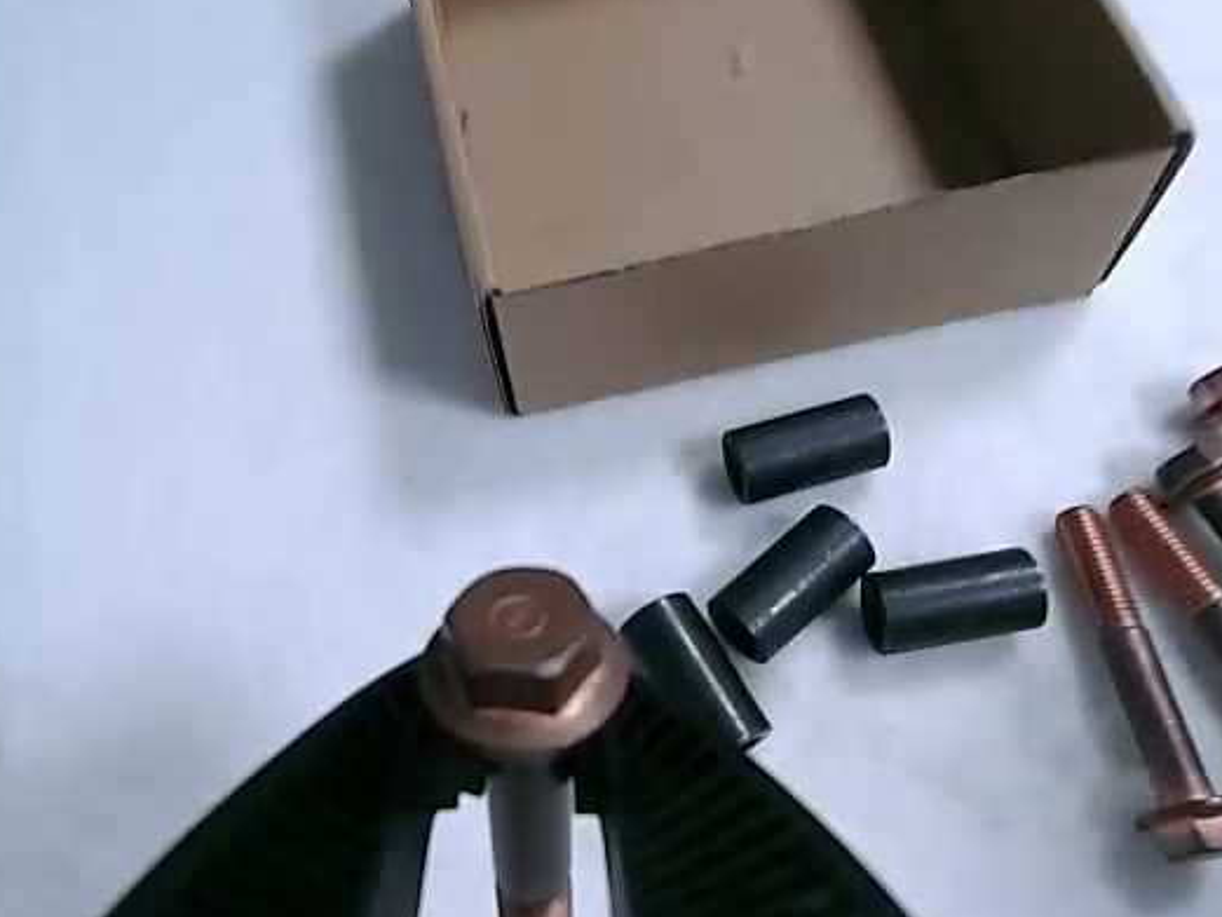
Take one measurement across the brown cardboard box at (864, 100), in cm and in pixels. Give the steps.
True span ≈ 15.2 cm
Opposite edges: (449, 186), (1141, 44)
Apparent span = √((1141 − 449)² + (186 − 44)²) = 706 px
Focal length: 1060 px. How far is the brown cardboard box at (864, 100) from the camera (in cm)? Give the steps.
Depth = focal length × true span / apparent span = 1060 × 15.2 / 706 = 22.8 cm
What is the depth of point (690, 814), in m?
0.101
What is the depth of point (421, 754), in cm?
11.1
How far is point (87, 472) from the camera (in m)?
0.264
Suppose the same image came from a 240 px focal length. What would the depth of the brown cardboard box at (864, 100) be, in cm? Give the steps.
Depth = focal length × true span / apparent span = 240 × 15.2 / 706 = 5.2 cm
